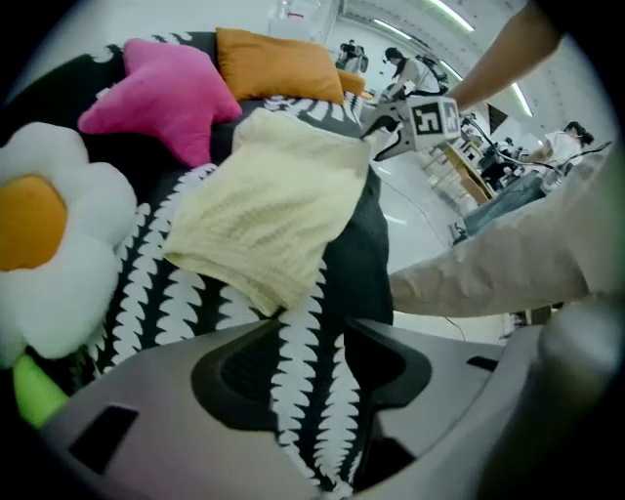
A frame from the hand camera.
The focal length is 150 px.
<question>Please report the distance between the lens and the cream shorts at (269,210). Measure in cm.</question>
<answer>Roughly 18.4 centimeters</answer>
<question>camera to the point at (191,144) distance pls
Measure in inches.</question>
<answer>Roughly 8.0 inches</answer>
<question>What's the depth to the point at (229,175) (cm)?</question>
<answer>Roughly 18.5 centimeters</answer>
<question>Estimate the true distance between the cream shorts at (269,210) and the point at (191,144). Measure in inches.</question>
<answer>Roughly 9.4 inches</answer>
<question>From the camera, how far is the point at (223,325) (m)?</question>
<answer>Roughly 0.135 meters</answer>
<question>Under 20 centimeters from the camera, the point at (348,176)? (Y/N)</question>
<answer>N</answer>
